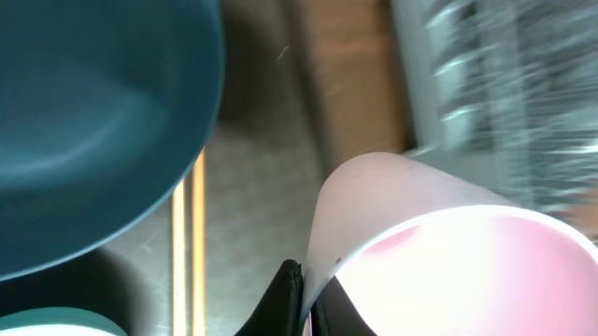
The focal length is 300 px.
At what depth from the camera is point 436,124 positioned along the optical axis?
0.266 meters

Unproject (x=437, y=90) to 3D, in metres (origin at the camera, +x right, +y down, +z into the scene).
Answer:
(0.116, -0.067, 0.256)

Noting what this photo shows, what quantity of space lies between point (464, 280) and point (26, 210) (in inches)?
7.89

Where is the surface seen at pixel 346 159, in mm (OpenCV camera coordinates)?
(40, -8, 268)

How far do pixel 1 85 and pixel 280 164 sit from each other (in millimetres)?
161

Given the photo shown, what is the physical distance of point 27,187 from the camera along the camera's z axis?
153 mm

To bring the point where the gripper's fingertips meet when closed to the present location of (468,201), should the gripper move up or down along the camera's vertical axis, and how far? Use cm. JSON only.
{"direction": "up", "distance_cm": 2.6}

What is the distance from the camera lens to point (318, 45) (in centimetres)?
24.6

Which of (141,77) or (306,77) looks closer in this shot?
(141,77)

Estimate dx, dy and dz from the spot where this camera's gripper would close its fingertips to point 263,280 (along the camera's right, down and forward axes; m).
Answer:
(-0.028, 0.051, 0.134)

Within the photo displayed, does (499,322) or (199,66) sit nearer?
(499,322)

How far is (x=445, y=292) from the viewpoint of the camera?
0.119 m

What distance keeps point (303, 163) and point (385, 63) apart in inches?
5.15

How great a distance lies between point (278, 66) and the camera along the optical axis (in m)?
0.226

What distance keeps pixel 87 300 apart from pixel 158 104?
0.120 meters

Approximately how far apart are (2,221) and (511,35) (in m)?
0.314

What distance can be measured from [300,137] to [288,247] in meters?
0.087

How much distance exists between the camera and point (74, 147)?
0.536 feet

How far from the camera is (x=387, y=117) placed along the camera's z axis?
290 millimetres

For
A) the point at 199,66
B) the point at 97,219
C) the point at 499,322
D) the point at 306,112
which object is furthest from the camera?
the point at 306,112

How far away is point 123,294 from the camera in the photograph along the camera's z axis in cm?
18.1

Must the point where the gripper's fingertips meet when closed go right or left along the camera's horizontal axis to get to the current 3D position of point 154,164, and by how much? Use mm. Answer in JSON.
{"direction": "left", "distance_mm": 76}

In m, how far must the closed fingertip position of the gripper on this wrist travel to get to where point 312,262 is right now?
0.014

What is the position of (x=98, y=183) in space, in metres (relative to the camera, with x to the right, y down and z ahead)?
(-0.108, 0.008, 0.160)

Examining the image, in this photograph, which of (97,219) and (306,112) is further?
(306,112)

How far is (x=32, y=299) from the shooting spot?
0.159 meters

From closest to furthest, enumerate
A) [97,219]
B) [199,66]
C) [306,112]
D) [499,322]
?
[499,322]
[97,219]
[199,66]
[306,112]
